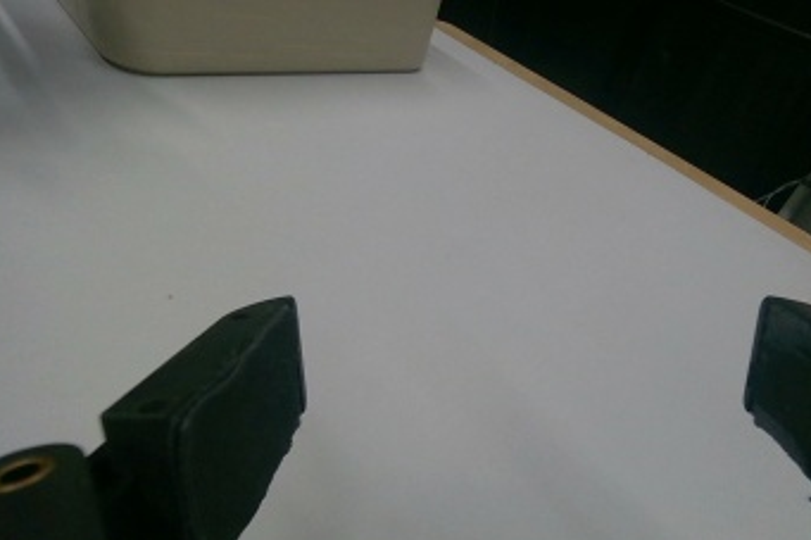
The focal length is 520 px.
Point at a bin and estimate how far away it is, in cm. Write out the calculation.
Pixel: (253, 36)
Endpoints: (86, 38), (429, 38)
Size in pixels = 429 − 86 = 343 px
Actual size ≈ 23.9 cm
Distance = focal length × actual size ÷ size in pixels = 520 × 23.9 ÷ 343 = 36.2 cm
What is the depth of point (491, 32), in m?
1.551
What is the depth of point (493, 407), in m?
0.198
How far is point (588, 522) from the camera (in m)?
0.172
